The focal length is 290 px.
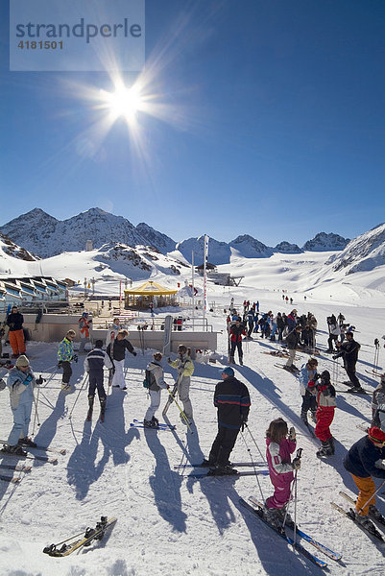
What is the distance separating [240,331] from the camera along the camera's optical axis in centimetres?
1088

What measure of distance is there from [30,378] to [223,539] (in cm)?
411

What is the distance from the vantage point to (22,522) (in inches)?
154

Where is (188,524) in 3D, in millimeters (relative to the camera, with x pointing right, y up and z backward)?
(-53, -3266, -3967)

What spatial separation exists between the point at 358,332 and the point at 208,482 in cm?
2064

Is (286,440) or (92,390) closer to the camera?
(286,440)

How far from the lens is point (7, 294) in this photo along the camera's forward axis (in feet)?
57.4

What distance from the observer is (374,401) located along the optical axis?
6.23m

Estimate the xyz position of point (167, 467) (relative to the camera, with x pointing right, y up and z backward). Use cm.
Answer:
(-45, -322, -518)

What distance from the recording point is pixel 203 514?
13.7ft

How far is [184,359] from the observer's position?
6.44 m

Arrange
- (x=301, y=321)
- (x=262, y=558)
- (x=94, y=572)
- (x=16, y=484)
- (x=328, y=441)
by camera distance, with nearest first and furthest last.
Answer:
(x=94, y=572)
(x=262, y=558)
(x=16, y=484)
(x=328, y=441)
(x=301, y=321)

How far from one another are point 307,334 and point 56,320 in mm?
12124

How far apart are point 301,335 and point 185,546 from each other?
42.0ft

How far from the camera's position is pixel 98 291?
47.8 m

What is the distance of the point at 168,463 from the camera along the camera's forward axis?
528 centimetres

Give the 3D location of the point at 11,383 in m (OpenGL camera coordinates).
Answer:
(-3.26, -1.72, -5.17)

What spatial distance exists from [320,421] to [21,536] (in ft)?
17.5

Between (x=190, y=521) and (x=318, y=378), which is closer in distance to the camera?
(x=190, y=521)

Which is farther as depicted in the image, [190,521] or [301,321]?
[301,321]

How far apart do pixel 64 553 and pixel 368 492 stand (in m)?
4.06

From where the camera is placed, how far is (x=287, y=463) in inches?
153

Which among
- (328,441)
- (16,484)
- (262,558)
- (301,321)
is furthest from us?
(301,321)
